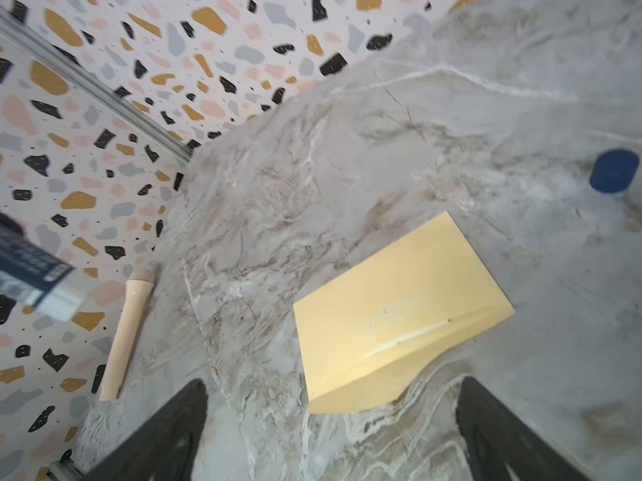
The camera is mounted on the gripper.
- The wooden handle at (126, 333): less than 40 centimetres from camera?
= no
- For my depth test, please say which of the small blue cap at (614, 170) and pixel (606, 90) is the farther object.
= pixel (606, 90)
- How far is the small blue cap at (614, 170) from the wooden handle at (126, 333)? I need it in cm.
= 73.6
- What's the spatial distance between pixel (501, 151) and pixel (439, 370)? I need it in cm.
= 22.2
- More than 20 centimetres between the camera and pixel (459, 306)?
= yes
